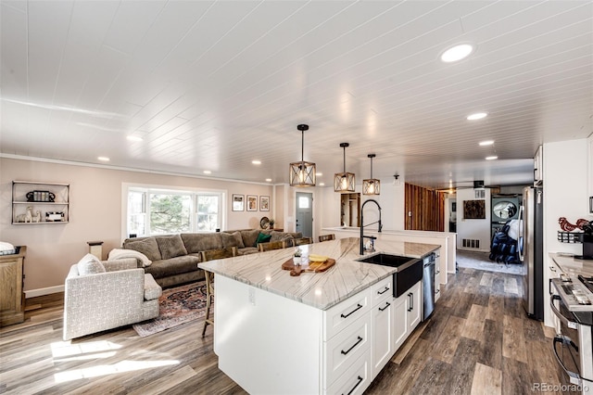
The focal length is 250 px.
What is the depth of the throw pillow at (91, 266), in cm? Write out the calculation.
Opposite edges: (77, 268), (105, 269)
Actual span ≈ 35.0 cm
Span in pixels = √((105 − 77)² + (269 − 268)²) = 28 px
Distance from the camera = focal length × actual span / span in pixels = 250 × 35.0 / 28 = 312.5 cm
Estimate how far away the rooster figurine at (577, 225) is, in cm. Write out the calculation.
Opposite edges: (558, 218), (590, 221)
Actual span ≈ 39.0 cm
Span in pixels = √((590 − 558)² + (221 − 218)²) = 32 px
Distance from the camera = focal length × actual span / span in pixels = 250 × 39.0 / 32 = 304.7 cm
